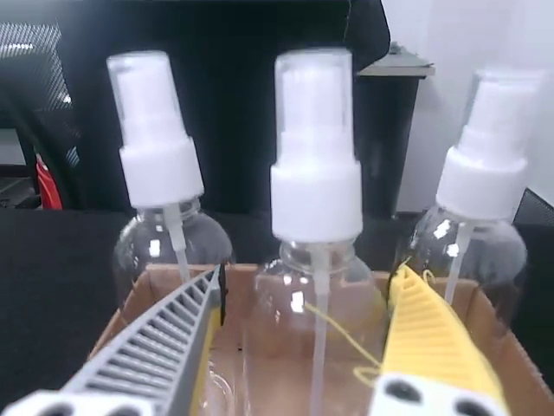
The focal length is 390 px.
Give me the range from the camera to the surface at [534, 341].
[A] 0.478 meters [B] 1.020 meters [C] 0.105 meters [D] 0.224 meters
D
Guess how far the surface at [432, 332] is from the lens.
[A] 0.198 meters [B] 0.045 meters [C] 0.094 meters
C
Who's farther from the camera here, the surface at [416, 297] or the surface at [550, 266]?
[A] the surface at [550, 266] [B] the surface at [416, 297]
A
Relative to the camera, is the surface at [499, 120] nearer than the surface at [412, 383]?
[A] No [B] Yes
A
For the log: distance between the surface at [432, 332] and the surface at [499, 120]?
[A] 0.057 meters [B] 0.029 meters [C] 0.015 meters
A
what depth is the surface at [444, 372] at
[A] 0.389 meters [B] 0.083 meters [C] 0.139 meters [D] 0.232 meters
B
